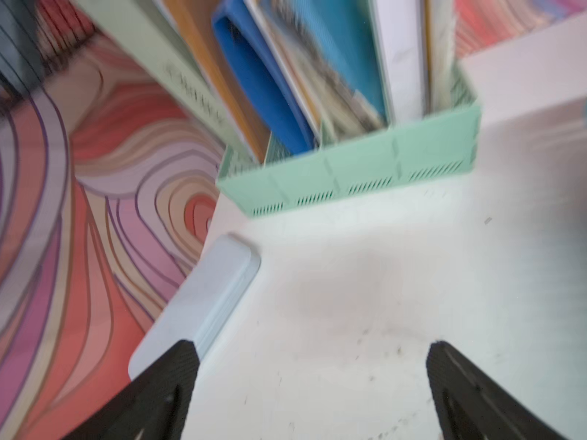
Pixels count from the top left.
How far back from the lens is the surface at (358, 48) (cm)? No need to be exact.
Approximately 27 cm.

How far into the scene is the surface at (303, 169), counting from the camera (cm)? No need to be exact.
Approximately 30 cm.

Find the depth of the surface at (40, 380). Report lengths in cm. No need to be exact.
Approximately 28 cm.

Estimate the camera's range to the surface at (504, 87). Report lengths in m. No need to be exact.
Approximately 0.32 m.

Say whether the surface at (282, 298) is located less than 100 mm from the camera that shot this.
Nope.

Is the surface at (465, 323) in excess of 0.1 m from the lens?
Yep.

